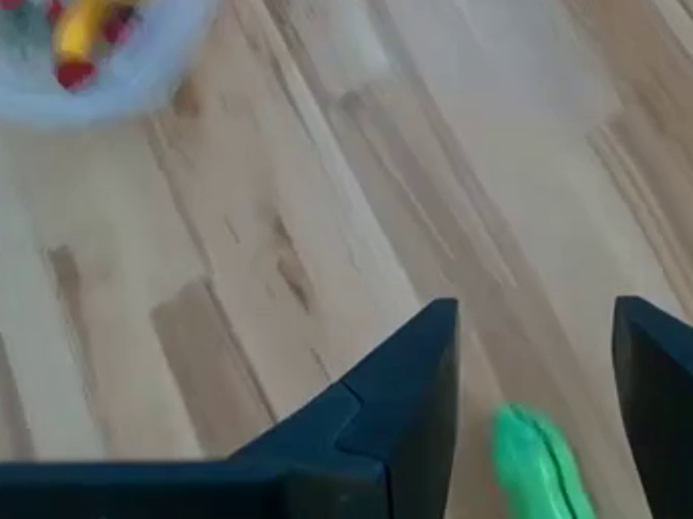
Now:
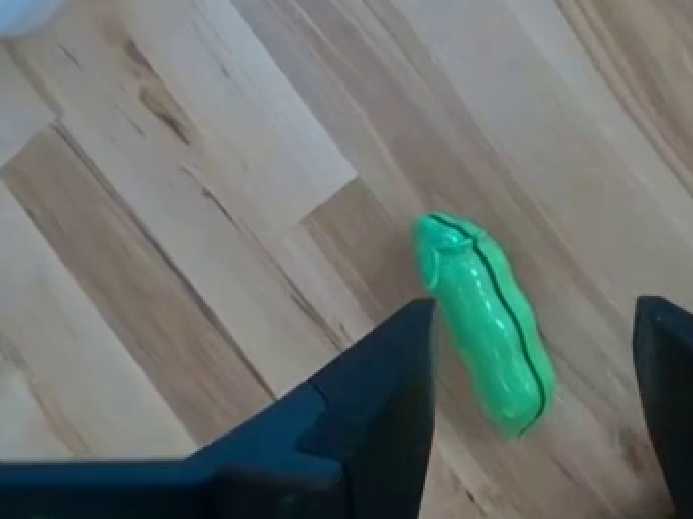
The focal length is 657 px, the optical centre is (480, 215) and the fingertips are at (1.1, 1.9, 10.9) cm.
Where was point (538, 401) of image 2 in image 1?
out of view
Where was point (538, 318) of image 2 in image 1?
out of view
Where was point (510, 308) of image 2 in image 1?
[574, 511]
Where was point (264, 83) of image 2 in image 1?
[382, 269]
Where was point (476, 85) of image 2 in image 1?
[565, 296]
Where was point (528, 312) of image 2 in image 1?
out of view
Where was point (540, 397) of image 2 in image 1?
out of view
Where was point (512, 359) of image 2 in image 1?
out of view
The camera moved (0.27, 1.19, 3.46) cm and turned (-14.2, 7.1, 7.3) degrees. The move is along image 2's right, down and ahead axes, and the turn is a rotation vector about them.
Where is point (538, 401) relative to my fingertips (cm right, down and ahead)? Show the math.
Match in image 1: out of view, so can't triangulate
Depth ≈ 24.6 cm
Right of the camera = (x − centre x) × depth ÷ focal length = (538 − 480) × 24.6 ÷ 657 = 2.2 cm
Down from the camera = (y − centre y) × depth ÷ focal length = (401 − 215) × 24.6 ÷ 657 = 7.0 cm
From the fingertips = (right, down, depth) − fingertips = (2.2, 7.0, 24.6) − (1.1, 1.9, 10.9) = (1.1, 5.1, 13.7) cm
Between the fingers? no
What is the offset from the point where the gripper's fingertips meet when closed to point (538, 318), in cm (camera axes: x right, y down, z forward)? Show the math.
Match in image 1: out of view, so can't triangulate
Depth ≈ 26.5 cm
Right of the camera = (x − centre x) × depth ÷ focal length = (538 − 480) × 26.5 ÷ 657 = 2.3 cm
Down from the camera = (y − centre y) × depth ÷ focal length = (318 − 215) × 26.5 ÷ 657 = 4.2 cm
From the fingertips = (right, down, depth) − fingertips = (2.3, 4.2, 26.5) − (1.1, 1.9, 10.9) = (1.2, 2.3, 15.6) cm
Between the fingers? no
